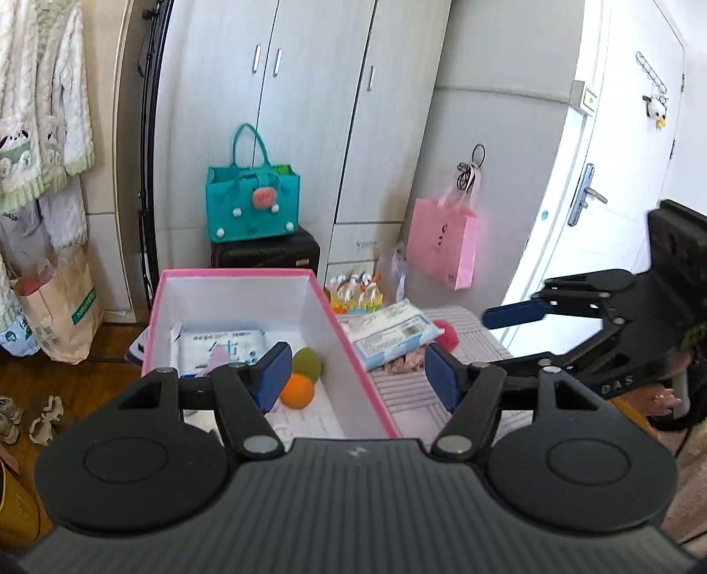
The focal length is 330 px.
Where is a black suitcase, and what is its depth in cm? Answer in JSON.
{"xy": [265, 254], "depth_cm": 100.5}
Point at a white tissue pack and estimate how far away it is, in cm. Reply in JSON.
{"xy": [250, 343], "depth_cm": 42.5}
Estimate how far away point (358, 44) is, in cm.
98.1
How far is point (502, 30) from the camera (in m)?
0.853
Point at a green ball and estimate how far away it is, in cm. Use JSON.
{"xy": [308, 363], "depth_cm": 38.7}
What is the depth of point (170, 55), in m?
0.734
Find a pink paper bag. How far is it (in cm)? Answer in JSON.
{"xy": [442, 243], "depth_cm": 115.3}
